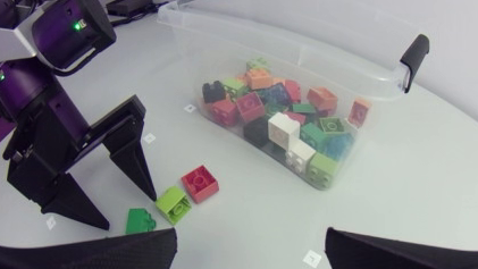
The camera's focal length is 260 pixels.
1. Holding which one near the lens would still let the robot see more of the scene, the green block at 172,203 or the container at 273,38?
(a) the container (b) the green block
b
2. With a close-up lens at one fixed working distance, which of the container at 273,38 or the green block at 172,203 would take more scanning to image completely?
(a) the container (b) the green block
a
